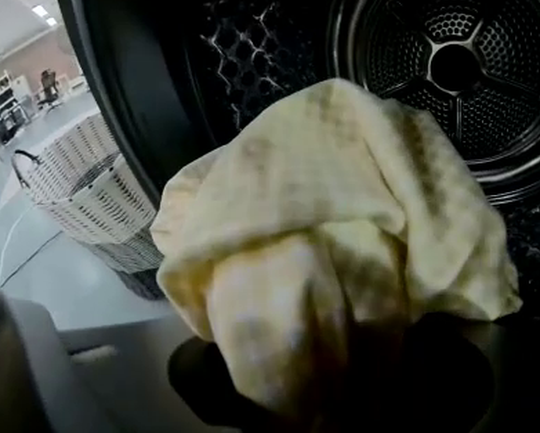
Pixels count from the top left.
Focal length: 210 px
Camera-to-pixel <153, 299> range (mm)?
582
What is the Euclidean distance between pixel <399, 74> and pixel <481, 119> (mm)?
185
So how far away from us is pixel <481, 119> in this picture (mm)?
235
